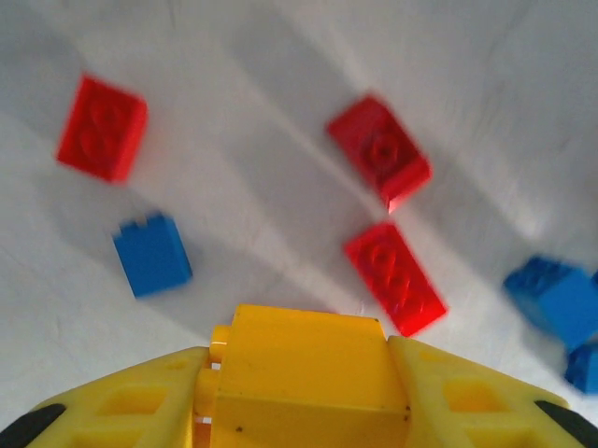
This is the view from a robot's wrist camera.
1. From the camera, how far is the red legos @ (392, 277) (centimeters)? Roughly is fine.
21 centimeters
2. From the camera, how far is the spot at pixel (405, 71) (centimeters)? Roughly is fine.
21 centimeters
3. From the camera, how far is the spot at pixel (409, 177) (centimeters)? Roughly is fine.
20 centimeters
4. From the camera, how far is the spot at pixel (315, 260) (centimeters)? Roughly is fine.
22 centimeters
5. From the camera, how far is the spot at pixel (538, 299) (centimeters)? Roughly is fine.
20 centimeters
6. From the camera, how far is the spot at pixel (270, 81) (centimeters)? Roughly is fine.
21 centimeters
